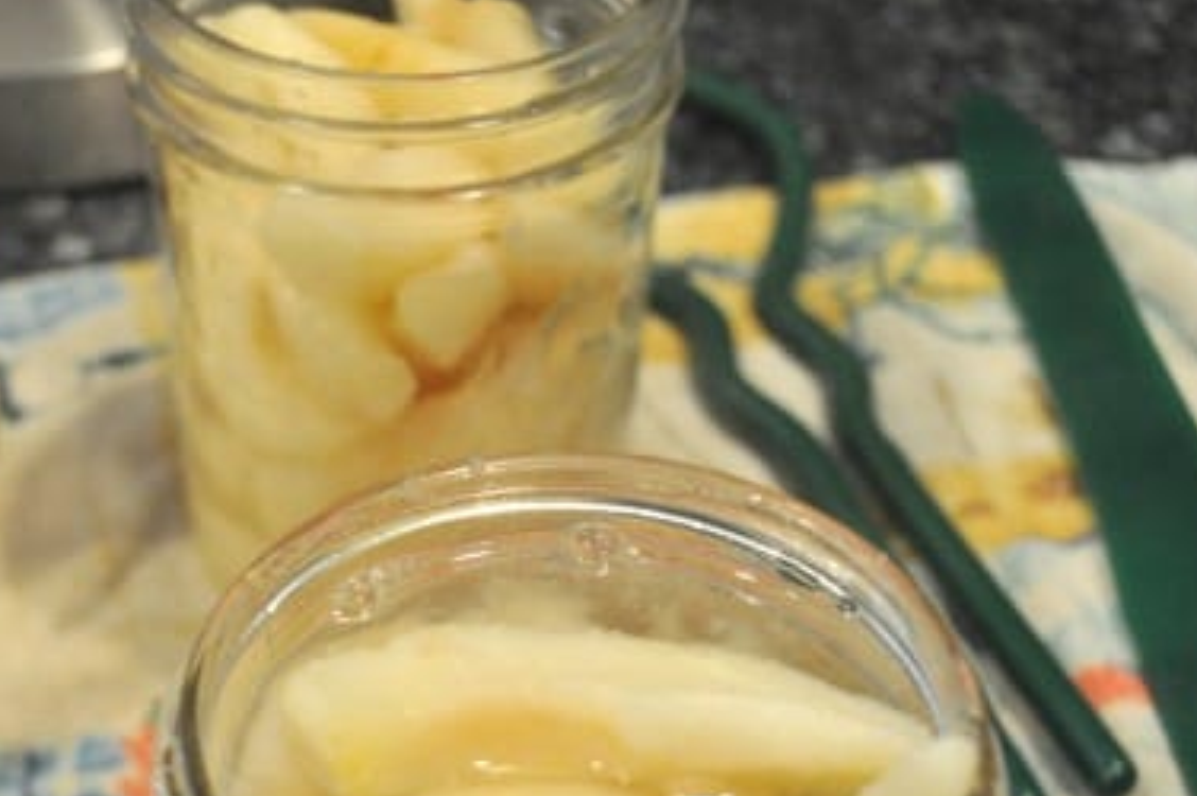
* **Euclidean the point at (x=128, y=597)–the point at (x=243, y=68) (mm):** 103
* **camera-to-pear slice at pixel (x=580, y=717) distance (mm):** 384
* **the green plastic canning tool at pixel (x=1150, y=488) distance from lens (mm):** 542
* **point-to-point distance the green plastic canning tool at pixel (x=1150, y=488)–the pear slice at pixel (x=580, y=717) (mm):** 188
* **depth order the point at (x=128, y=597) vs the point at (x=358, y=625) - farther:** point at (x=128, y=597)
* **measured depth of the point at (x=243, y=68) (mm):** 473
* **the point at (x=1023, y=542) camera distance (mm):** 542
